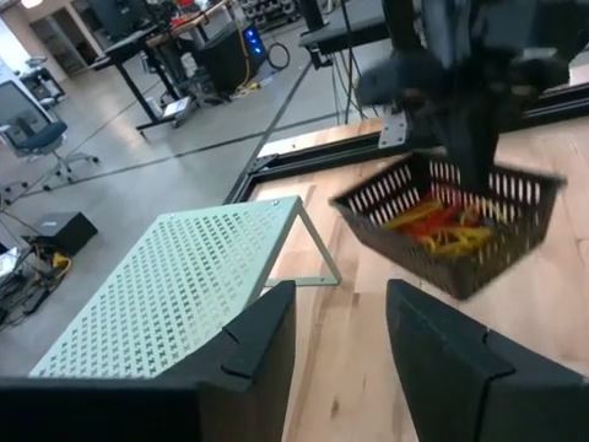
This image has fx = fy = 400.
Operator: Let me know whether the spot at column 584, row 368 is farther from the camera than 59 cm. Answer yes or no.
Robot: No
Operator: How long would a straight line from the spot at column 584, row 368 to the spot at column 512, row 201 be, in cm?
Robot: Close to 18.2 cm.
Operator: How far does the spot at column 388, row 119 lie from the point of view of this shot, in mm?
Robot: Roughly 822 mm from the viewpoint.
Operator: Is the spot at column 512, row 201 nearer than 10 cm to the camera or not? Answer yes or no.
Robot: No
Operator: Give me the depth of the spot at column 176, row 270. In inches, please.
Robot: 17.8 in.
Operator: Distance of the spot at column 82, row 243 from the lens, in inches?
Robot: I'd estimate 130.6 in.
